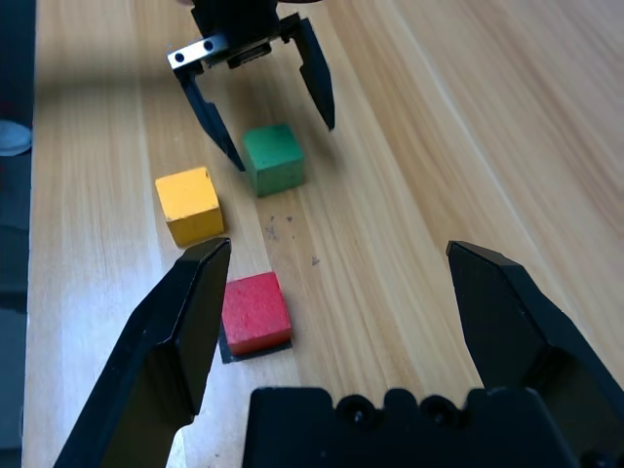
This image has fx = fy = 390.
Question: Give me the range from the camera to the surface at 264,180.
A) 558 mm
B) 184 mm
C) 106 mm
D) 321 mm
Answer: D)

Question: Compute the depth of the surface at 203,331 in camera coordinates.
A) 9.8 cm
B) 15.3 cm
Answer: A)

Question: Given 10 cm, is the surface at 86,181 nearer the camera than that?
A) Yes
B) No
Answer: B)

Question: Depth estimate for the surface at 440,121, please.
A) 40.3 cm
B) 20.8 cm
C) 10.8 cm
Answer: A)

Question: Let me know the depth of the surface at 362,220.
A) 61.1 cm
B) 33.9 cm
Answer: B)

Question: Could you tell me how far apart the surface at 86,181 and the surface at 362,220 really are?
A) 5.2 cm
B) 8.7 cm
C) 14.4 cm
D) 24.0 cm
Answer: D)

